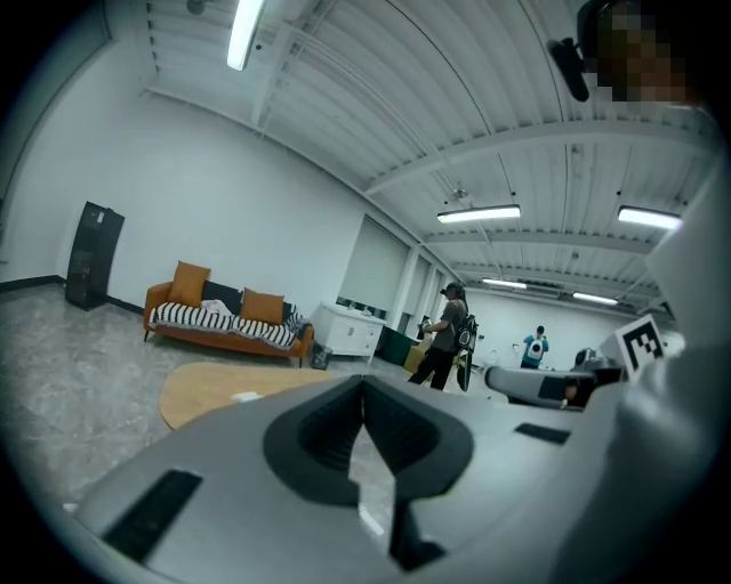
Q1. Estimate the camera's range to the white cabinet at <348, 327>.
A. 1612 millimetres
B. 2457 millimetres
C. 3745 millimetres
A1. B. 2457 millimetres

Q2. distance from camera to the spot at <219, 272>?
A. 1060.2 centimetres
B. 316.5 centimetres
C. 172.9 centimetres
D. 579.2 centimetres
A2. C. 172.9 centimetres

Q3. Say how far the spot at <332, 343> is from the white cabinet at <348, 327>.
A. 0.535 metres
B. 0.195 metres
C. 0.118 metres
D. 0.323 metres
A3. D. 0.323 metres

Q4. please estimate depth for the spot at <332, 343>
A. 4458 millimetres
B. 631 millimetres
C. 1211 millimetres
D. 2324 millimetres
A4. D. 2324 millimetres

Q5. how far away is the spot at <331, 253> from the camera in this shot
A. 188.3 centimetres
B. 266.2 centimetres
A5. B. 266.2 centimetres

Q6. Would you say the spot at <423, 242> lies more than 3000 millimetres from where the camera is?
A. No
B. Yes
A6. B. Yes

